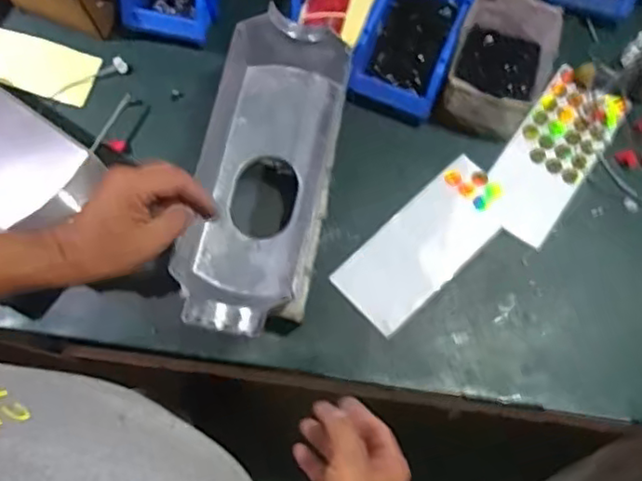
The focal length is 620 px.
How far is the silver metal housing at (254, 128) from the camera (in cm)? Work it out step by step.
Opposite edges: (296, 22), (226, 332)
True span ≈ 37.0 cm
Span in pixels = √((296 − 226)² + (332 − 22)²) = 318 px
Depth = focal length × true span ÷ span in pixels = 620 × 37.0 ÷ 318 = 72.1 cm
